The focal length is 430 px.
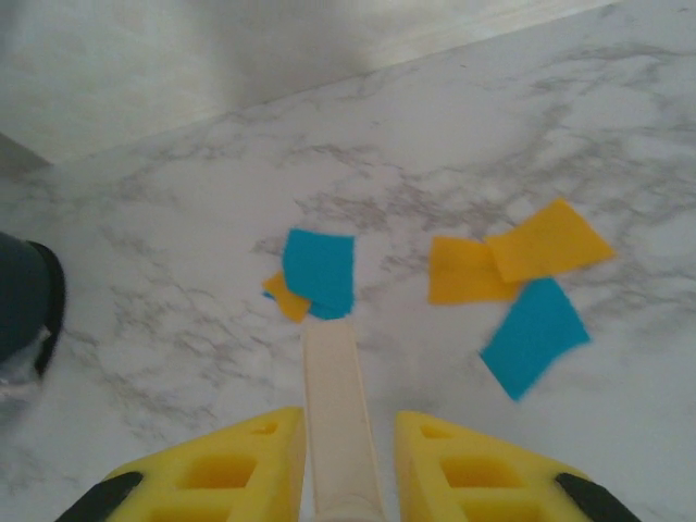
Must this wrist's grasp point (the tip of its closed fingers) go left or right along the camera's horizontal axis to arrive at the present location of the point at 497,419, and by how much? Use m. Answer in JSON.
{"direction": "right", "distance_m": 0.086}

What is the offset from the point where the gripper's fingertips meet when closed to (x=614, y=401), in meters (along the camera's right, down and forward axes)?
(0.145, 0.039, 0.138)

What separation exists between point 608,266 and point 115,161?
0.49 meters

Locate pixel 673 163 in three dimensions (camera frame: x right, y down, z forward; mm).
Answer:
(208, -64, 270)

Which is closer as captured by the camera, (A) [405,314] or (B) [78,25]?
(A) [405,314]

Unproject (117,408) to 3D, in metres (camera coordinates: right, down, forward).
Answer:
(-0.186, 0.117, 0.344)

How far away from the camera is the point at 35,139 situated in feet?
1.59

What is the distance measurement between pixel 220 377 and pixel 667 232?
315 mm

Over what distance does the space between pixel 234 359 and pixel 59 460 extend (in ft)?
0.57

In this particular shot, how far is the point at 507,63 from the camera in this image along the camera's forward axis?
34.8cm

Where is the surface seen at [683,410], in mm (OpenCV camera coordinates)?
(174, 75, 219)

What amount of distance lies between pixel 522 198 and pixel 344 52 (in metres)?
0.21

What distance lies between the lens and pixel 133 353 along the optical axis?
0.36 meters

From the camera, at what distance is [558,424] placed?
236 mm

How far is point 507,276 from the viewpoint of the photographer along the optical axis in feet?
0.89

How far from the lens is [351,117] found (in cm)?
38.4

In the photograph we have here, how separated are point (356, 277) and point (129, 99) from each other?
1.013ft

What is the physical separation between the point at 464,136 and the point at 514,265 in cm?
11.9

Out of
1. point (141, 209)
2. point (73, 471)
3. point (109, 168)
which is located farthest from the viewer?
point (109, 168)

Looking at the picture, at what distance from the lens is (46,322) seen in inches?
15.55

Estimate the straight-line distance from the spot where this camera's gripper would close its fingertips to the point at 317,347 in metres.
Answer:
0.09

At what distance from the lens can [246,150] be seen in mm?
415

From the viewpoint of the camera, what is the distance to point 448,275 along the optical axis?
0.29 metres

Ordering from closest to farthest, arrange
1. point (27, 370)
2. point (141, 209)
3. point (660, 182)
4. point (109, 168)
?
point (660, 182), point (27, 370), point (141, 209), point (109, 168)

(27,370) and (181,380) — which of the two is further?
(27,370)

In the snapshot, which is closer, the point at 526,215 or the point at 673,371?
the point at 673,371

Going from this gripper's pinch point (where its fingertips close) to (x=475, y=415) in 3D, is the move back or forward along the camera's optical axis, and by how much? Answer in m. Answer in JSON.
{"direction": "forward", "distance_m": 0.159}
